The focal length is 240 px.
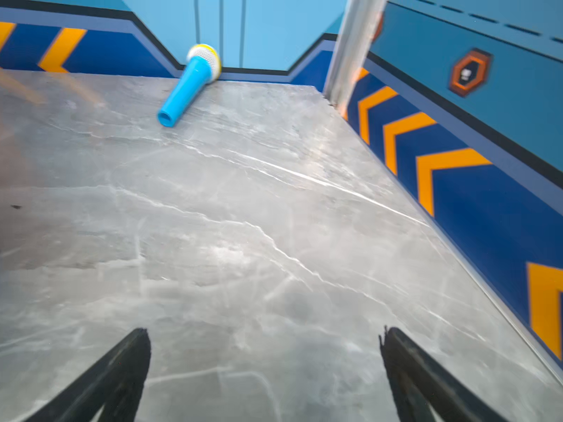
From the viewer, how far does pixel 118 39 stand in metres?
0.335

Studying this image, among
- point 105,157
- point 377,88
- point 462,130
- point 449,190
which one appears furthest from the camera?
point 377,88

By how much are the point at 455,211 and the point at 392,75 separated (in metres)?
0.217

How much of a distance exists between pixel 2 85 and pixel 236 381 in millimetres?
442

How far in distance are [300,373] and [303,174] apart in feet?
0.605

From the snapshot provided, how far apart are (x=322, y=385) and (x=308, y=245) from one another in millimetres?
95

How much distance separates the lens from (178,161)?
249mm

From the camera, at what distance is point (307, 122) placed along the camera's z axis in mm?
359

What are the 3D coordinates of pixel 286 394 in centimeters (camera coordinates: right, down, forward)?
(0.2, 9.9, 14.0)

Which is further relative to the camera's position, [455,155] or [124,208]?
[455,155]

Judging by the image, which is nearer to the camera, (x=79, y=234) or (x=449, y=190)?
(x=79, y=234)

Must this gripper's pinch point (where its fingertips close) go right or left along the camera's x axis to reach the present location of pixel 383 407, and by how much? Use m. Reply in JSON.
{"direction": "right", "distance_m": 0.067}

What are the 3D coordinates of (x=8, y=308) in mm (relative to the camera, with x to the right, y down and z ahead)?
(-168, 56, 135)

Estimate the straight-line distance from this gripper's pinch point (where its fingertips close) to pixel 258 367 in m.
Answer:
0.065

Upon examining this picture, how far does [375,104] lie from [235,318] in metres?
0.402

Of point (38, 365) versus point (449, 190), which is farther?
point (449, 190)

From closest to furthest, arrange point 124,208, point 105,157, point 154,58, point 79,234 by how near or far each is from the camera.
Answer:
point 79,234, point 124,208, point 105,157, point 154,58

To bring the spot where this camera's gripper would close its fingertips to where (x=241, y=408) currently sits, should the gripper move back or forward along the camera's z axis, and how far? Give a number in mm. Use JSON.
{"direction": "forward", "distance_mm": 36}

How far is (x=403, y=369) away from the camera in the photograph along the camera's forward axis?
0.085m

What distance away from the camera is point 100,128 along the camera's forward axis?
0.261 metres

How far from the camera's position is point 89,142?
0.243 meters

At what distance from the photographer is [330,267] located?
202 mm

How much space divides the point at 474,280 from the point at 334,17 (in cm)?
42.6

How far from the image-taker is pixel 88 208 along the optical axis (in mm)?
190

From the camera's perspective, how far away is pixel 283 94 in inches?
16.12

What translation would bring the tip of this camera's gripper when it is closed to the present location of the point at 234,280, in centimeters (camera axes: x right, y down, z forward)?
(-2.8, 0.1, 8.1)

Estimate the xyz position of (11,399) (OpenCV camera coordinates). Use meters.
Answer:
(-0.137, 0.089, 0.113)
